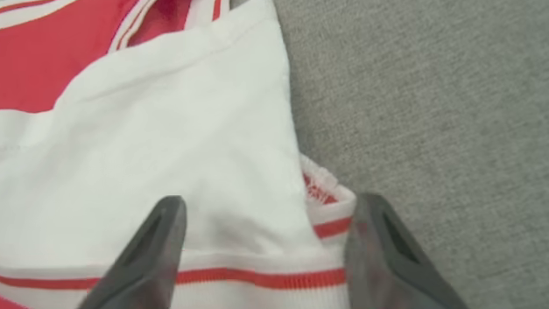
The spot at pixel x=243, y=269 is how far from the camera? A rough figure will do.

11 cm from the camera.

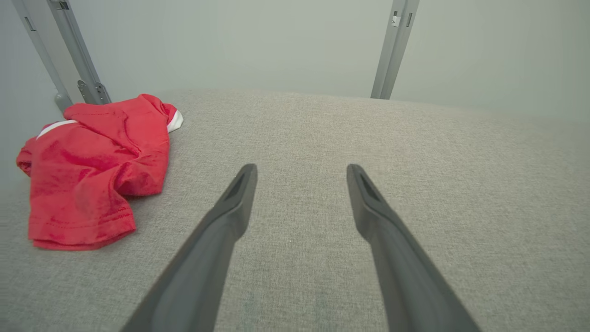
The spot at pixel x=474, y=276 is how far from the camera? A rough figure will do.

17 cm from the camera.

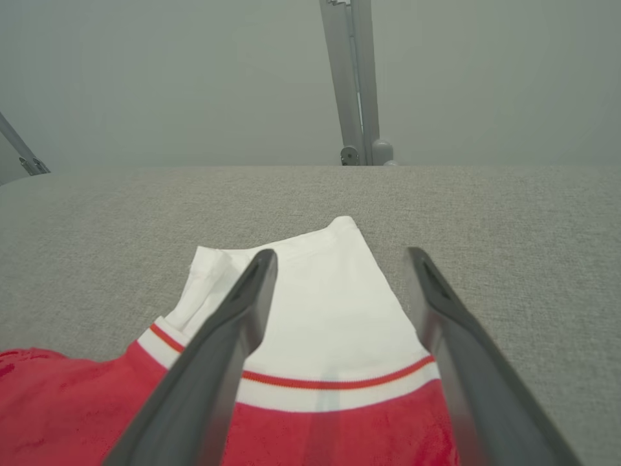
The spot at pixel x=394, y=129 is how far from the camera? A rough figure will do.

58 cm from the camera.

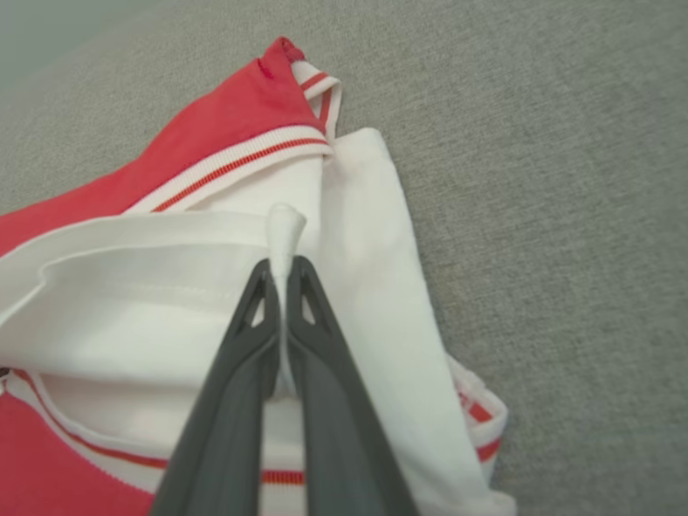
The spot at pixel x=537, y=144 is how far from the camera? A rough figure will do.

15 cm from the camera.

